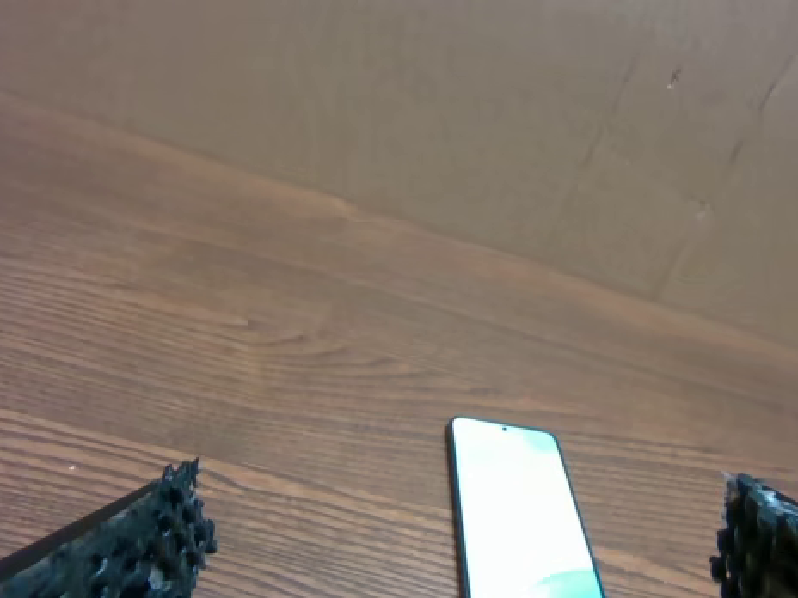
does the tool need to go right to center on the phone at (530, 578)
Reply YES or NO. YES
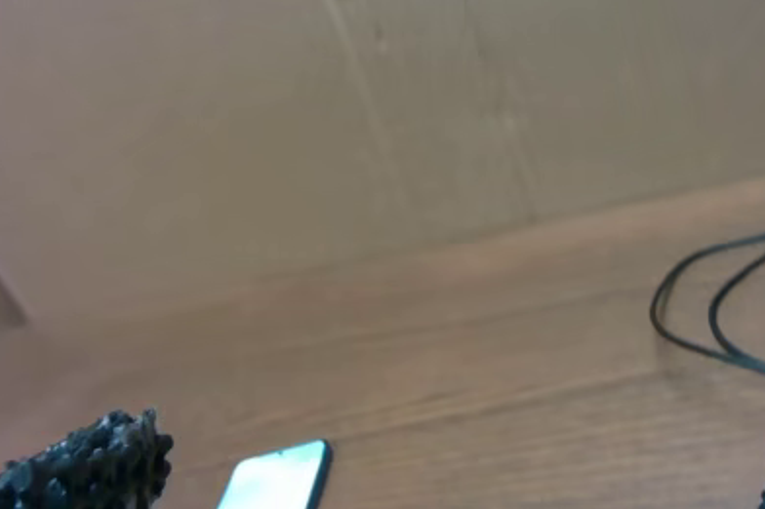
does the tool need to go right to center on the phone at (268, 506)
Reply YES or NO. NO
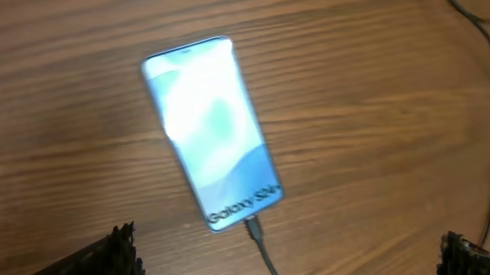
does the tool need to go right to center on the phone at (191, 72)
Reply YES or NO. NO
